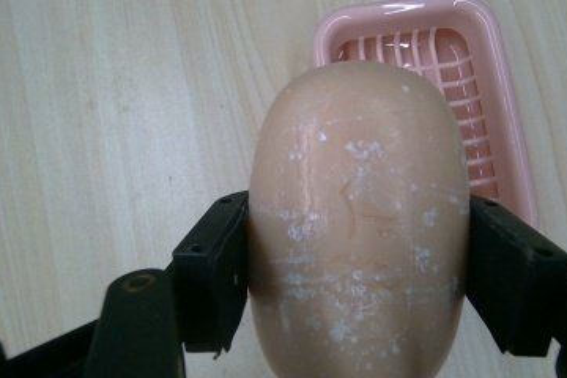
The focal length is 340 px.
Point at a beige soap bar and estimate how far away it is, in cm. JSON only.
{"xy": [358, 227], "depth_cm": 6.7}
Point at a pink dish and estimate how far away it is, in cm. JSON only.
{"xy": [433, 37], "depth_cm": 15.9}
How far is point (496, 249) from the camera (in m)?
0.073
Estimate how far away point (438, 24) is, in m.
0.156
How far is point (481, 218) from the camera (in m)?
0.079
